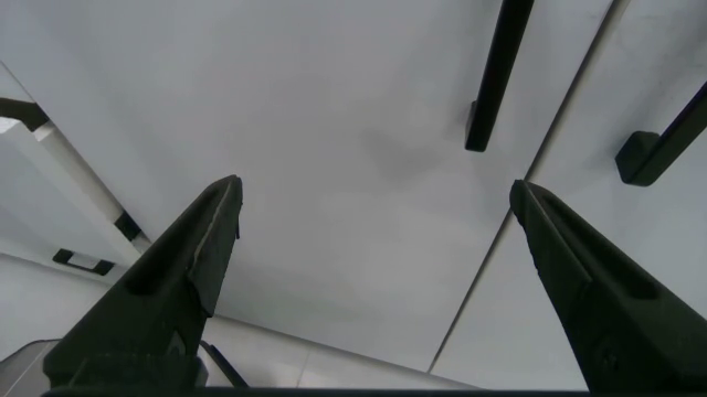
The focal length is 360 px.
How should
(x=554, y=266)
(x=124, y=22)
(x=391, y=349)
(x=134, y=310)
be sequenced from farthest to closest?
(x=391, y=349), (x=124, y=22), (x=554, y=266), (x=134, y=310)

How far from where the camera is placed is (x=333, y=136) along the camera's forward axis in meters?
0.250

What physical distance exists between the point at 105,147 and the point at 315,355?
0.476 m

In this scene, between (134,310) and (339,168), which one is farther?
(339,168)

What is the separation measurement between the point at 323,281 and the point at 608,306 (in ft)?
1.196

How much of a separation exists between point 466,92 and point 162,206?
13.37 inches

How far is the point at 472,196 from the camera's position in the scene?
0.853ft

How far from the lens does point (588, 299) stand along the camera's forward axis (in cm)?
8.4

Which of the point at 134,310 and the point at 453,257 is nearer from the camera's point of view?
the point at 134,310

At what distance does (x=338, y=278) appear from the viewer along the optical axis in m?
0.408

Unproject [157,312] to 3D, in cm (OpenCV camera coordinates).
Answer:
(-3.8, 2.2, 7.0)

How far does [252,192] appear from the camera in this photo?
327mm

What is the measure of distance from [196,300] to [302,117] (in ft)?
0.581

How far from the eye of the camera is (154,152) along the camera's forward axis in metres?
0.320

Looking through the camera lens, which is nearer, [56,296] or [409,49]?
[409,49]

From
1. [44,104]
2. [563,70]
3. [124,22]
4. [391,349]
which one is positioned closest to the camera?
[563,70]

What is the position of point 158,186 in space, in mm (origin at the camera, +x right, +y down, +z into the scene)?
(-195, -12, 364)

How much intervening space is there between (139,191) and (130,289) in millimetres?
358

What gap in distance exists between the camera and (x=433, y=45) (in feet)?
0.613

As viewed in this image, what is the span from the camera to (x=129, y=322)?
0.067m

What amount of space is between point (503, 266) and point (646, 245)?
10.0cm

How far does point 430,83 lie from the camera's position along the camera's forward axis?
20.3 centimetres

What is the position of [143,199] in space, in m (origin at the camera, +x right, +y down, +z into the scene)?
(-0.228, 0.001, 0.394)
